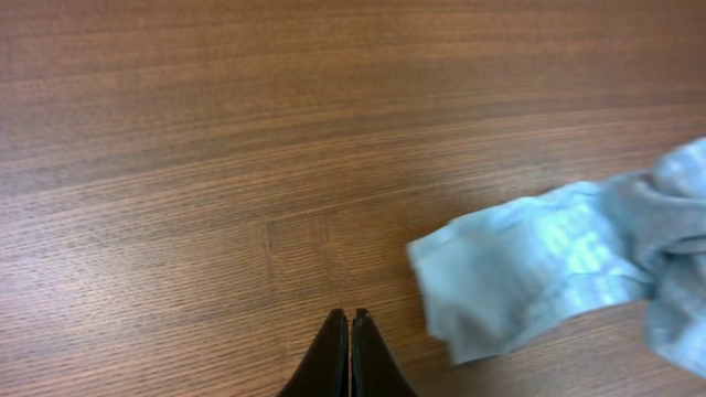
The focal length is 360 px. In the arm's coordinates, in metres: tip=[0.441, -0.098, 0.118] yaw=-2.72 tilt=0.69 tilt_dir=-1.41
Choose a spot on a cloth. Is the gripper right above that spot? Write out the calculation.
Cloth: at (581, 248)
Spot straight below the gripper: (307, 295)
Offset right in the image ~ 0.154 m
Offset up in the image ~ 0.030 m
Image right, in the arm's axes = (cos(yaw), sin(yaw)) = (cos(-2.72), sin(-2.72)) = (-0.912, -0.409)
Image up, in the arm's axes = (-sin(yaw), cos(yaw)) = (0.409, -0.912)
Move = offset right * image right + offset up * image up = 0.154 * (-0.912, -0.409) + 0.030 * (0.409, -0.912) = (-0.128, -0.090) m
Target = tip + move = (0.441, -0.098) + (-0.128, -0.090) = (0.313, -0.188) m
Distance to move = sqrt((-0.128)**2 + (-0.090)**2) = 0.156 m
Lined up (within 0.02 m)? 0.156 >= 0.02, so no
